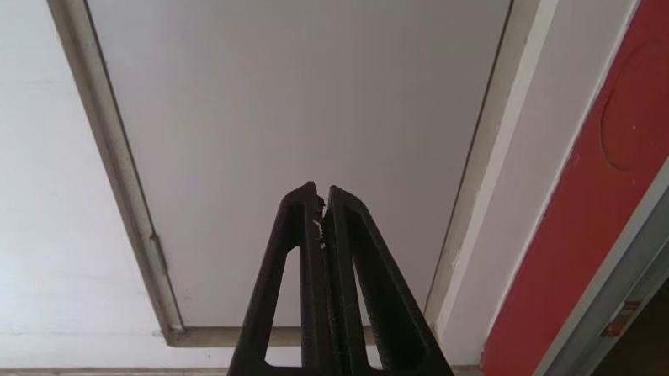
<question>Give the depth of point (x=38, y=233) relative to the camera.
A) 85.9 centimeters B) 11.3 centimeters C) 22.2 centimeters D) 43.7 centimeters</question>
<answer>A)</answer>
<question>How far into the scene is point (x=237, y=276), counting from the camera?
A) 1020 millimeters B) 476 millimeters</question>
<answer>A)</answer>
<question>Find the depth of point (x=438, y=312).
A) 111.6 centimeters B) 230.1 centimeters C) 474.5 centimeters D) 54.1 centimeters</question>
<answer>A)</answer>
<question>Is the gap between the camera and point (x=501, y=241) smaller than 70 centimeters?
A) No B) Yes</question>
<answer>A)</answer>
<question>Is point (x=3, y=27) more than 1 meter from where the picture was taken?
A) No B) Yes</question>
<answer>A)</answer>
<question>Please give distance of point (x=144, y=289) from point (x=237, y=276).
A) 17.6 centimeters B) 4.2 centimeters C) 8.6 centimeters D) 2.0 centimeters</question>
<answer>A)</answer>
